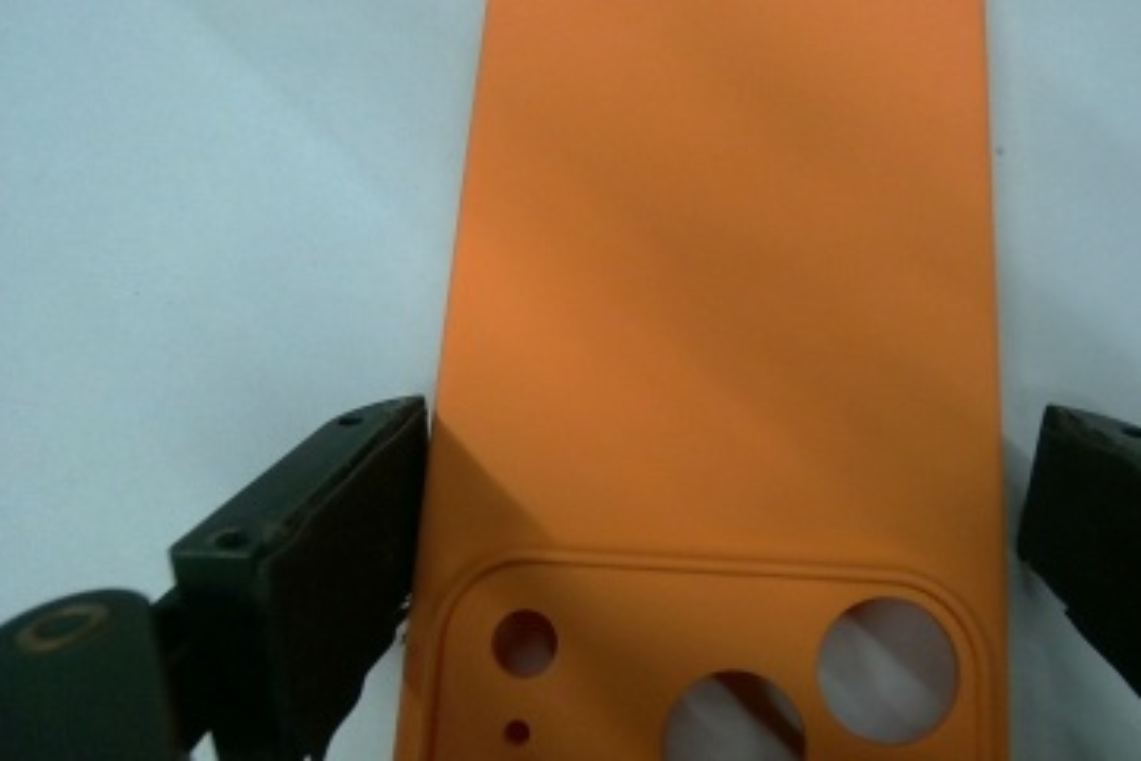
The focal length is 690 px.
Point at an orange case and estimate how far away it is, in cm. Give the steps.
Location: (717, 318)
Opposite edges: (438, 380), (996, 380)
Span in pixels = 996 - 438 = 558 px
Actual span ≈ 6.7 cm
Depth = focal length × actual span / span in pixels = 690 × 6.7 / 558 = 8.3 cm
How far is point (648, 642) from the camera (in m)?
0.075
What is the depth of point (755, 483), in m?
0.079
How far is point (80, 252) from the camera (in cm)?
10.6
